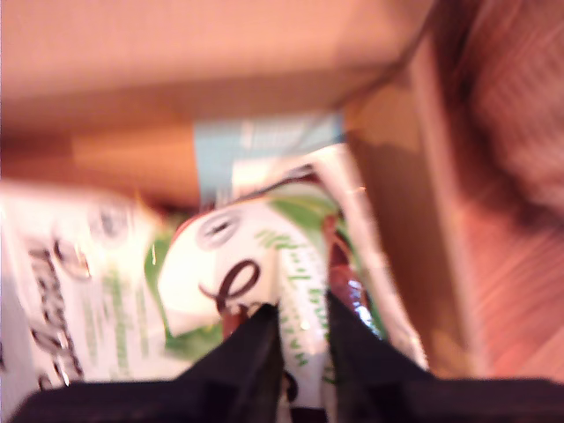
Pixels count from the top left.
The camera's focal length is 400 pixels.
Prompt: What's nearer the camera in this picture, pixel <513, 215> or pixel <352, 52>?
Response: pixel <352, 52>

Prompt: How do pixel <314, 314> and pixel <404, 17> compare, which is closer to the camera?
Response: pixel <314, 314>

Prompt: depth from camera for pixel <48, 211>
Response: 158mm

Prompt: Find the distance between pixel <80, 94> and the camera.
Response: 143mm

